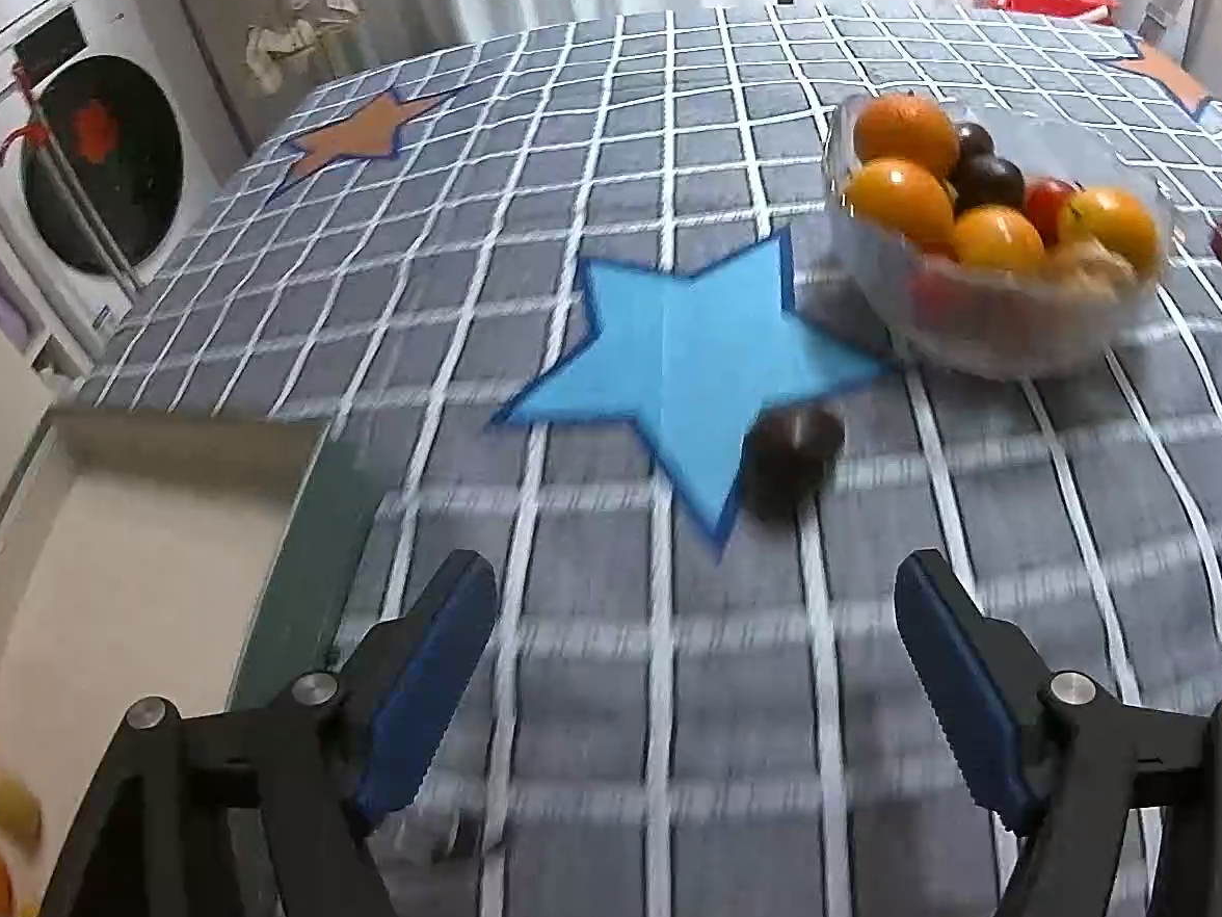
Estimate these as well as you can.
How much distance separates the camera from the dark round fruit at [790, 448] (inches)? 6.4 in
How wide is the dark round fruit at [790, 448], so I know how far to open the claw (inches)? 0.9 in
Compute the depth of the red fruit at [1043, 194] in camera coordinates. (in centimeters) 18.9 cm
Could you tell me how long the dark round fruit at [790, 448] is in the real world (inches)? 1.3 in
